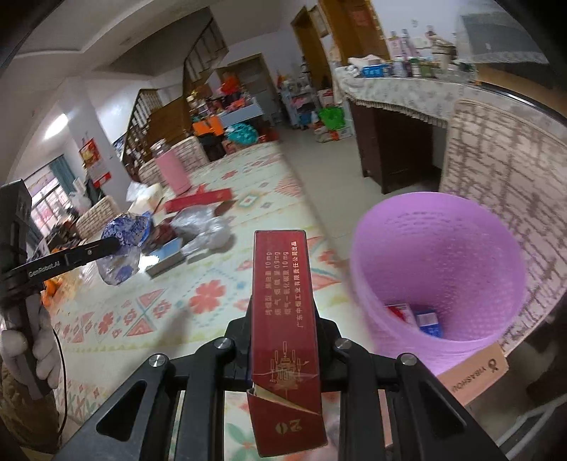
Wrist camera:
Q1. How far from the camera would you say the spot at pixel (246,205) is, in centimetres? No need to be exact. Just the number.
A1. 40

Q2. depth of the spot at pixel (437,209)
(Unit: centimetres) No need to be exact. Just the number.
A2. 24

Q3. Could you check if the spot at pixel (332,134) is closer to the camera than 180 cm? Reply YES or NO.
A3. NO

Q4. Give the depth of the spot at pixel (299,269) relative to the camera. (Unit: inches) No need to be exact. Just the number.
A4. 4

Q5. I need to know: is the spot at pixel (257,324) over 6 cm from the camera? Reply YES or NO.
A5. YES

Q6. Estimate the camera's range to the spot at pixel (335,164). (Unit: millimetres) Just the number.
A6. 2152

